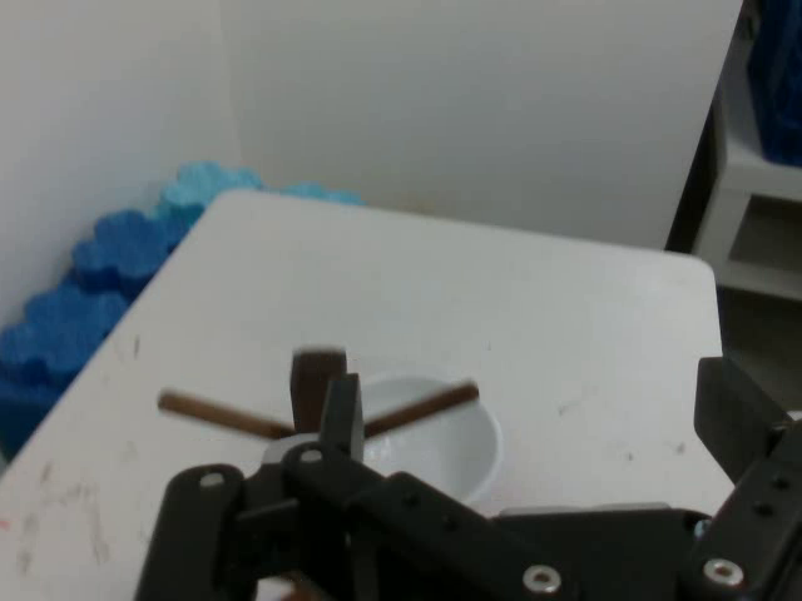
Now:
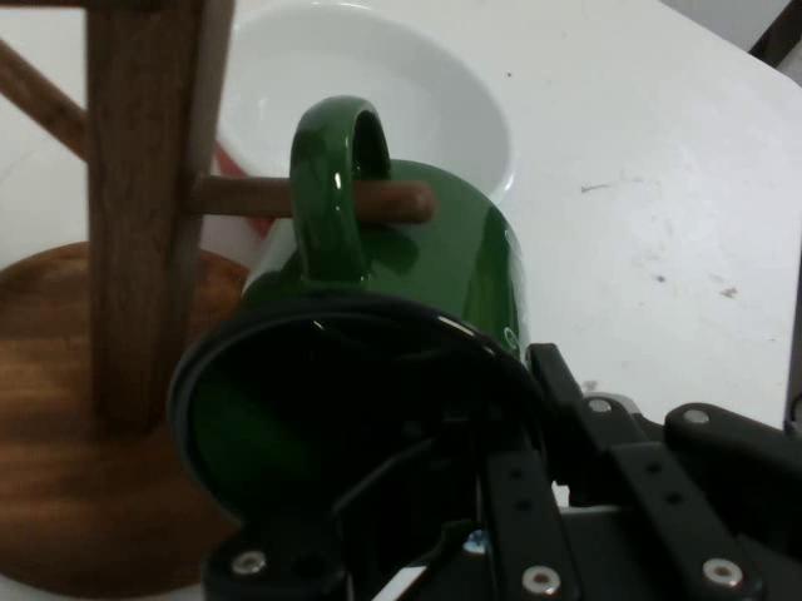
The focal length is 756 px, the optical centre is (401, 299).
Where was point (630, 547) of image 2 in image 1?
out of view
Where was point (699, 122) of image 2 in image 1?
[627, 323]
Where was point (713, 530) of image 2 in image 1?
on the gripper
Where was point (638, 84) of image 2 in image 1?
[576, 313]
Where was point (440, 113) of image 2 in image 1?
[450, 415]
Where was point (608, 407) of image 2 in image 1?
out of view
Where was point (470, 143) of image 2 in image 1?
[472, 431]
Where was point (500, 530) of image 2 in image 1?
on the gripper
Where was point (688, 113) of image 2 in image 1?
[617, 320]
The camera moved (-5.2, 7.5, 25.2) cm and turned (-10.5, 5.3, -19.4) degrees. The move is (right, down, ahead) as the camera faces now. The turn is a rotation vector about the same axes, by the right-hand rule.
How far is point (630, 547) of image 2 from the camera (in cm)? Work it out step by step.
Same point in image 1: out of view, so can't triangulate
Depth by eye ≈ 10.8 cm
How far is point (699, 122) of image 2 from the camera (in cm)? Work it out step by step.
Same point in image 1: (627, 323)
Lens distortion: small
Without the rotation = (627, 323) rotated by (10.5, -5.3, 19.4) degrees = (557, 248)
Parallax in x = 557 - 699 = -142 px
Pixels from centre = 557 - 401 = 156 px
Depth = (focal length × move right - pixels from centre × move ahead) / parallax = (756 × (-5.2) - 156 × 25.2) / (-142) = (-3931.2 - 3931.2) / (-142) = -7862.4 / (-142) = 55.4 cm
